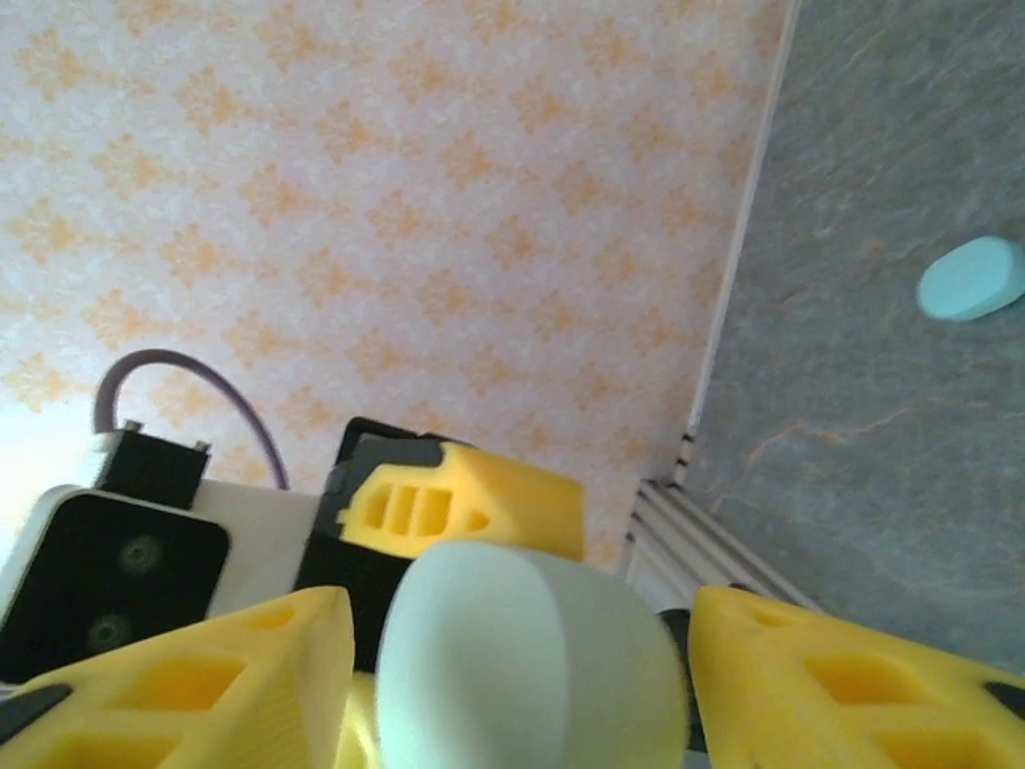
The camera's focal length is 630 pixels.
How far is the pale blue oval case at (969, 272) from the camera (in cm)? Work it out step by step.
True span ≈ 4.4 cm
Opposite edges: (959, 247), (988, 315)
Apparent span = √((988 − 959)² + (315 − 247)²) = 74 px
Distance = focal length × true span / apparent span = 630 × 4.4 / 74 = 37.5 cm
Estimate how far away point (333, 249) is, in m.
0.630
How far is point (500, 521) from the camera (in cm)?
11.4
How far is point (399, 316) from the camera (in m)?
0.662
